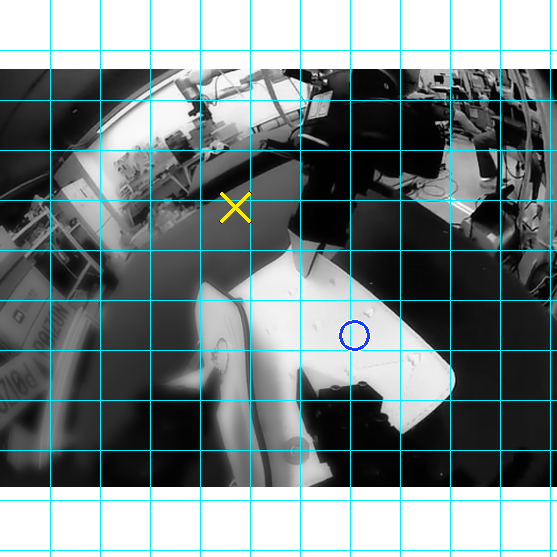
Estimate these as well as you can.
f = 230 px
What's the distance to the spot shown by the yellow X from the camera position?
53.8 centimeters
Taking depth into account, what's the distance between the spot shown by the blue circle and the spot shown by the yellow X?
47.6 centimeters
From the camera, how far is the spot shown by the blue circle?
14.3 centimeters
